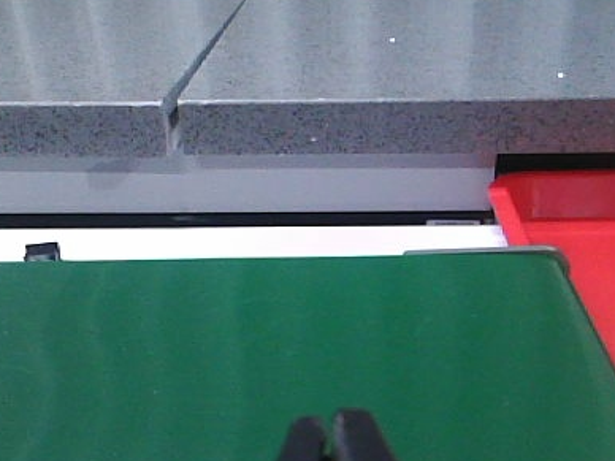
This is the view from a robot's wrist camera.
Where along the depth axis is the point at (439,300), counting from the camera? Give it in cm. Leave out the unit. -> 34.5
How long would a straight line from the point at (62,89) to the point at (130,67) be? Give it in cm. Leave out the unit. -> 6.8
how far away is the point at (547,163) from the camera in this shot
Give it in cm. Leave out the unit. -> 54.8
